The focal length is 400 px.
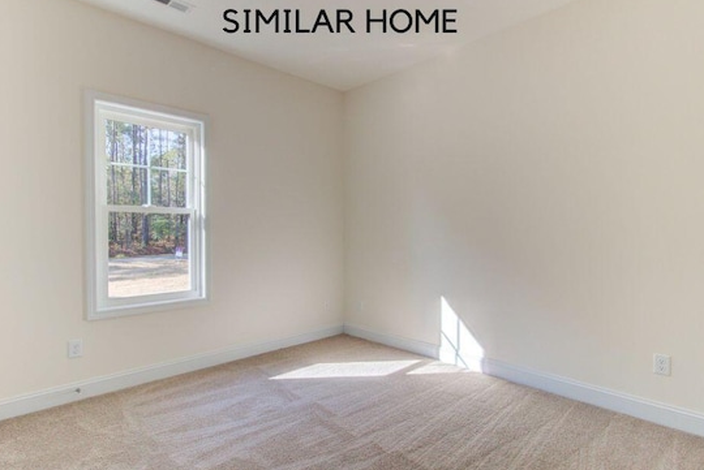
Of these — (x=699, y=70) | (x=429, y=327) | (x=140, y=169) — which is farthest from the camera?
(x=429, y=327)

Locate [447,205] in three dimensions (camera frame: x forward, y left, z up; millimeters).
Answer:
(3665, -867, 269)

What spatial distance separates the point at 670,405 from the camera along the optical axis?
8.21 feet

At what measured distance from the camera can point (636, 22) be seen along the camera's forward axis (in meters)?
2.64

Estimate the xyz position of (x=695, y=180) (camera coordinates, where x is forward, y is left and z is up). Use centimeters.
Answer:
(243, -203, 32)

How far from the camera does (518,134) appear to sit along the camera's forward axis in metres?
3.21

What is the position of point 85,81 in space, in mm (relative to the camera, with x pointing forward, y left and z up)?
(2782, 1872, 1078)

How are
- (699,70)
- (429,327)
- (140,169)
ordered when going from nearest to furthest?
(699,70) < (140,169) < (429,327)

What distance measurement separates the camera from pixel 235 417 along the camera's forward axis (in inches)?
100

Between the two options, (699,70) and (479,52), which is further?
(479,52)

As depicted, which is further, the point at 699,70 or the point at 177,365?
the point at 177,365

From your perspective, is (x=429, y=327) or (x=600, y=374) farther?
(x=429, y=327)

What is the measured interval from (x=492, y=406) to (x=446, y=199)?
1.77m

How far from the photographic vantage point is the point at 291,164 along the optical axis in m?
4.11

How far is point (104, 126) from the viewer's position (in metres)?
2.95

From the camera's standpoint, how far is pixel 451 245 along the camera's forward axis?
3.63 metres

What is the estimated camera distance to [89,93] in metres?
2.79

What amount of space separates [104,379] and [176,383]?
497 mm

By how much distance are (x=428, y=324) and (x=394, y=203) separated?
125cm

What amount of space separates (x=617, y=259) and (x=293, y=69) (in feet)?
10.5

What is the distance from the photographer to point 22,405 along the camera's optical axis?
98.5 inches

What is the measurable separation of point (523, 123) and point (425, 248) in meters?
1.35

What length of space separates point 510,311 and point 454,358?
711mm
